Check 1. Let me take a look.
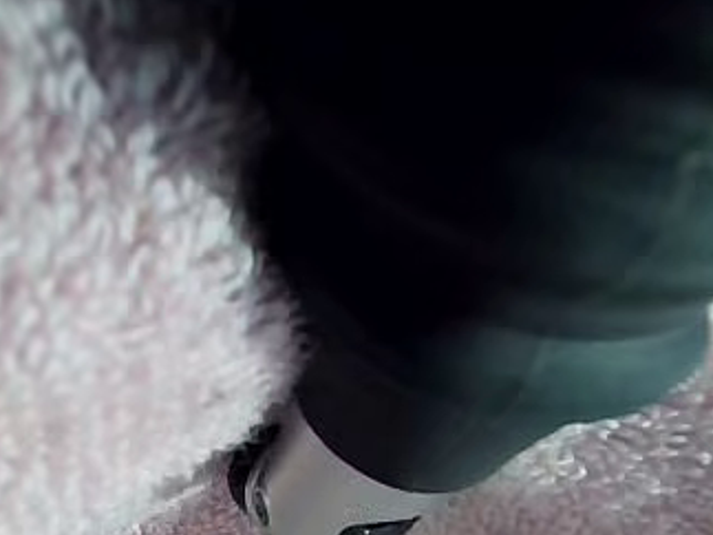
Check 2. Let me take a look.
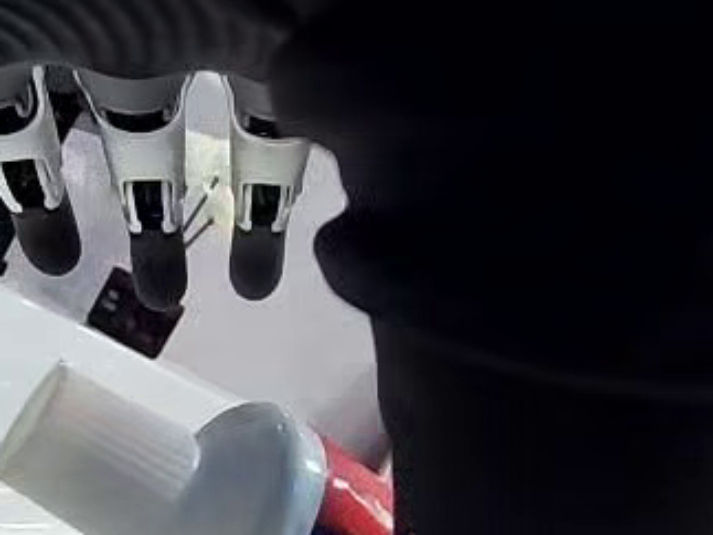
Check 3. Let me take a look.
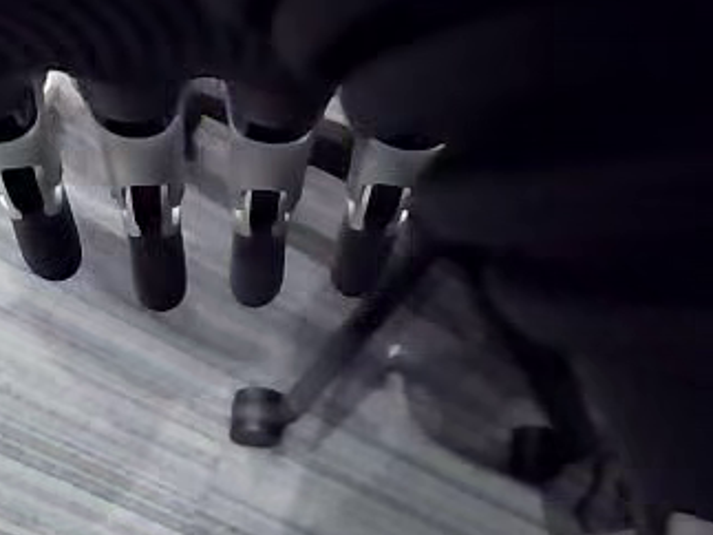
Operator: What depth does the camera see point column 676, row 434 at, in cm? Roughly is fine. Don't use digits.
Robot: Seven centimetres
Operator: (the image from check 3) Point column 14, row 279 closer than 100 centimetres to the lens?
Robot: Yep
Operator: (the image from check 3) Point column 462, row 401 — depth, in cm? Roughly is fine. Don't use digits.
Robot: Seventy-seven centimetres
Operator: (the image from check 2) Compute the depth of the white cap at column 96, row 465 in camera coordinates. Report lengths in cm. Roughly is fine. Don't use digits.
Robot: Ten centimetres
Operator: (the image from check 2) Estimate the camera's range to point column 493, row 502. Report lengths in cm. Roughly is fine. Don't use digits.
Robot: Six centimetres
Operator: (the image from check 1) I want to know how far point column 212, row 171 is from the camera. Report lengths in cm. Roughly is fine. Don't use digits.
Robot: Seven centimetres
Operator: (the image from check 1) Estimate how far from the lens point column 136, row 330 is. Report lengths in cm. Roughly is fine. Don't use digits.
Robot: Seven centimetres
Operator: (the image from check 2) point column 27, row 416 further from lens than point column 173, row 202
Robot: Nope
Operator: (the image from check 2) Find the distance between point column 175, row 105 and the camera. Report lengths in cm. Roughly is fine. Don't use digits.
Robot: Fourteen centimetres
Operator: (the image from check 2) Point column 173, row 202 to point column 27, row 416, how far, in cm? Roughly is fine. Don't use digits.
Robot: Eight centimetres
